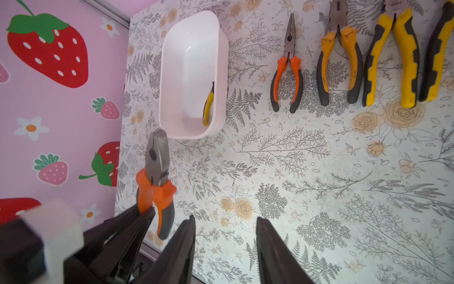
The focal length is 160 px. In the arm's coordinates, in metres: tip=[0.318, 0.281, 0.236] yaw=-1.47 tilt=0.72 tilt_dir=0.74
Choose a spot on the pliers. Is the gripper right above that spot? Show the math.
Pliers: at (342, 26)
Spot straight below the gripper: (280, 180)
Gap right in the image ≈ 0.102 m
Gap up in the image ≈ 0.230 m
Image right, in the arm's axes = (cos(yaw), sin(yaw)) = (cos(-1.47), sin(-1.47)) = (0.101, -0.995)
Image up, in the arm's axes = (-sin(yaw), cos(yaw)) = (0.995, 0.101)
Move = gap right × image right + gap up × image up = 0.102 × (0.101, -0.995) + 0.230 × (0.995, 0.101) = (0.239, -0.078) m
New position = tip + move = (0.318, 0.281) + (0.239, -0.078) = (0.557, 0.203) m
Distance to move = √(0.239² + (-0.078)²) = 0.251 m
Lined up (within 0.02 m)? 0.251 ≥ 0.02, so no
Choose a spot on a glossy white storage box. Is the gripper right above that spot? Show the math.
Glossy white storage box: at (194, 61)
Spot straight below the gripper: (280, 180)
Gap right in the image ≈ -0.210 m
Gap up in the image ≈ 0.269 m
Image right, in the arm's axes = (cos(yaw), sin(yaw)) = (cos(-1.47), sin(-1.47)) = (0.101, -0.995)
Image up, in the arm's axes = (-sin(yaw), cos(yaw)) = (0.995, 0.101)
Move = gap right × image right + gap up × image up = -0.210 × (0.101, -0.995) + 0.269 × (0.995, 0.101) = (0.246, 0.236) m
New position = tip + move = (0.318, 0.281) + (0.246, 0.236) = (0.564, 0.517) m
Distance to move = √(0.246² + 0.236²) = 0.341 m
Lined up (within 0.02 m)? 0.341 ≥ 0.02, so no
